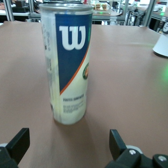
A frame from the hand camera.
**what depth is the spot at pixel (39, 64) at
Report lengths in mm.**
494 mm

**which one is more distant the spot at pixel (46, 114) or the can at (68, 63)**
the spot at pixel (46, 114)

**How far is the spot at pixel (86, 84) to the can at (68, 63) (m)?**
0.062 m

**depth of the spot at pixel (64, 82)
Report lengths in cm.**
21.3 cm

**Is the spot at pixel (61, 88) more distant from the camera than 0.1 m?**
yes

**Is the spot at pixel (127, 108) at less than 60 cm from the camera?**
yes

